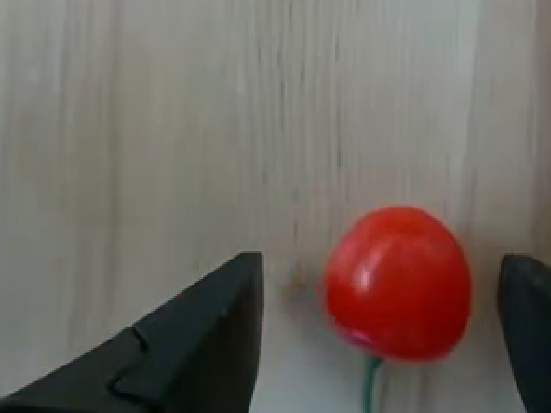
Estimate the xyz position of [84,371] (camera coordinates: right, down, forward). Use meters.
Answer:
(-0.019, 0.017, 0.065)

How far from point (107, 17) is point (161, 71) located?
0.046 ft

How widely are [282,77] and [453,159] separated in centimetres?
3.5

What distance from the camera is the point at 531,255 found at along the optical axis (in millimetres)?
107

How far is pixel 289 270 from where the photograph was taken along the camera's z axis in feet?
0.37

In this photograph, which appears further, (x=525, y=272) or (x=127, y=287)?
(x=127, y=287)

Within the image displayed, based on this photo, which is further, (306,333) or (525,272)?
(306,333)

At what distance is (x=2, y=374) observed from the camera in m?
0.12

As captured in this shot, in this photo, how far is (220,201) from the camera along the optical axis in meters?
0.11

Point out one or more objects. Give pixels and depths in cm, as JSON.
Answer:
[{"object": "small red cherry", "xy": [395, 283], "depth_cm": 9.5}]

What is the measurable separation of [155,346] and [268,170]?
0.05 metres

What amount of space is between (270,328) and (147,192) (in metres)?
0.03

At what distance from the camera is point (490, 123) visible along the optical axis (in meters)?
0.11

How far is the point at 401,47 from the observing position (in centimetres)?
10.6

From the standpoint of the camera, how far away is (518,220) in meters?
0.11

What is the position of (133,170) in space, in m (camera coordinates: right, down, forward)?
(-0.026, -0.007, 0.115)

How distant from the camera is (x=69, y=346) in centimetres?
12.0
